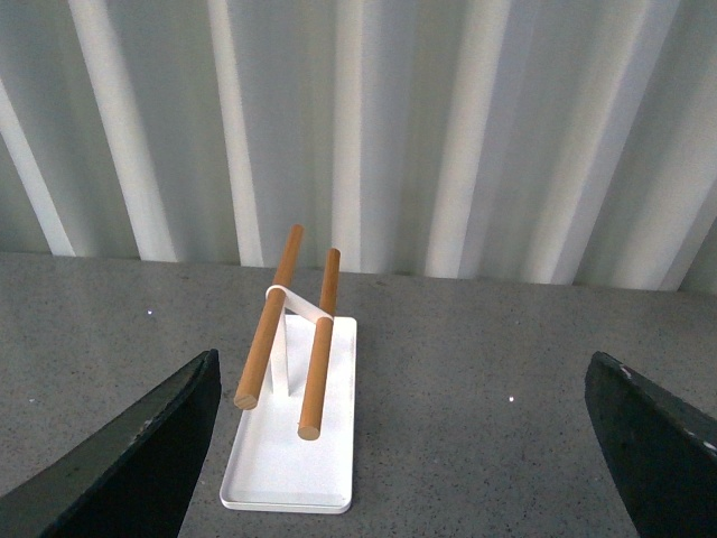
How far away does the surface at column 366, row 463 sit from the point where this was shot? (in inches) 15.7 inches
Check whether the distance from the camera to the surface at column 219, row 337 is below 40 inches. yes
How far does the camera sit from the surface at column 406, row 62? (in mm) 526 millimetres
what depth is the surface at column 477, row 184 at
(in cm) 59.3 centimetres
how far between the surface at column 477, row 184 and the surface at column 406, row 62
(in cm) 17.9 centimetres
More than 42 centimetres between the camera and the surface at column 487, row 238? yes
